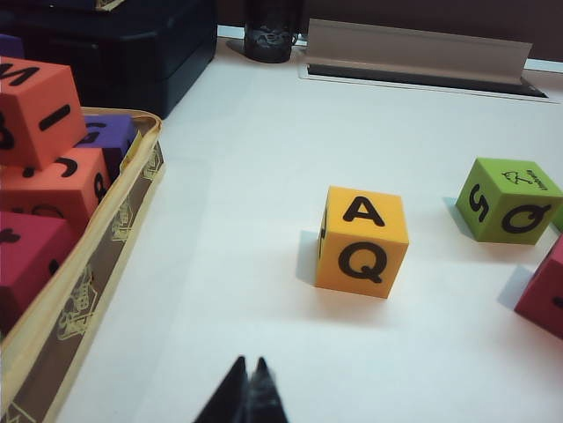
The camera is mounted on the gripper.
The range from the camera to the cream-trimmed open case at (88, 291) is 22 centimetres.
The TCP must translate sideways to align with the cream-trimmed open case at (88, 291), by 10 centimetres left.
